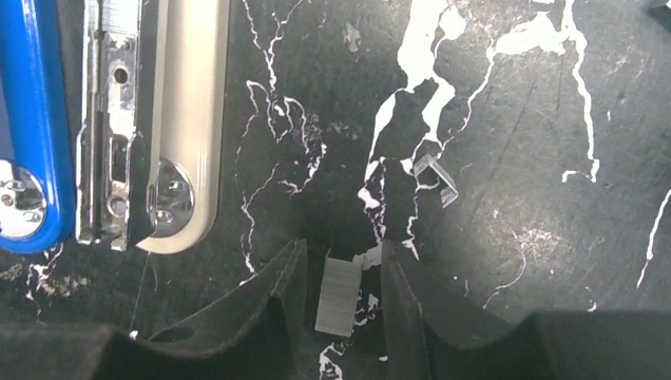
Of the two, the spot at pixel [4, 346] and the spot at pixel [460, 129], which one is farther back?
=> The farther one is the spot at pixel [460, 129].
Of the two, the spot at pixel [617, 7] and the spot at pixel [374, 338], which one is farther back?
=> The farther one is the spot at pixel [374, 338].
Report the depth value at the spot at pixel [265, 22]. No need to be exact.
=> 14 centimetres, roughly.
